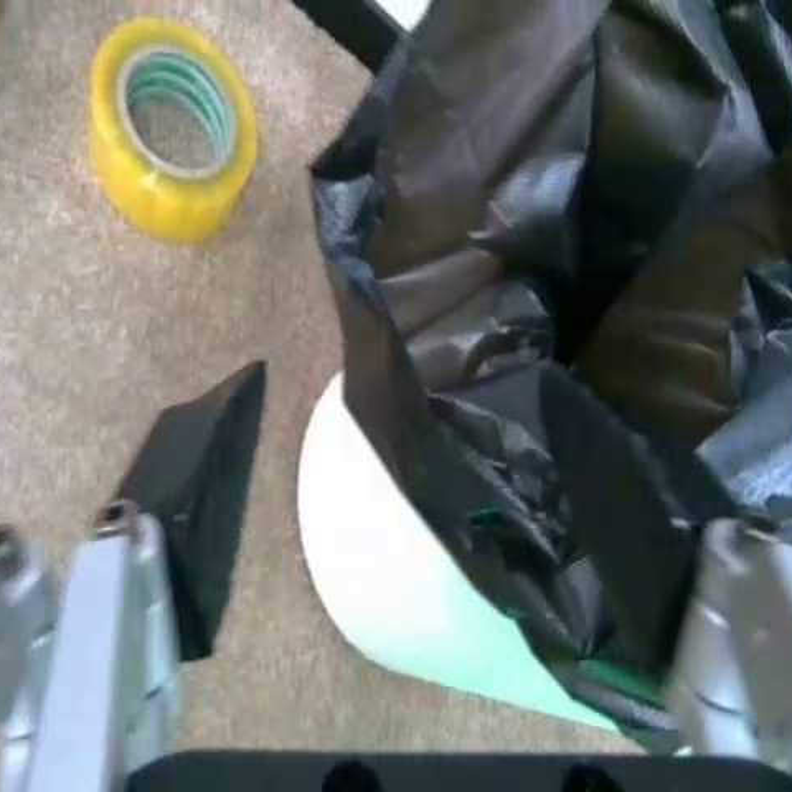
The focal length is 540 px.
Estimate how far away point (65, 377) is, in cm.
36.6
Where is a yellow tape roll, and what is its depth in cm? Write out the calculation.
Pixel: (150, 58)
Edges: (91, 129), (256, 129)
Span in pixels = 256 − 91 = 165 px
Real span ≈ 12.1 cm
Distance = focal length × real span ÷ span in pixels = 540 × 12.1 ÷ 165 = 39.6 cm
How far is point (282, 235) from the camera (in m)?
0.48
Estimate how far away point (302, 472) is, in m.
0.43
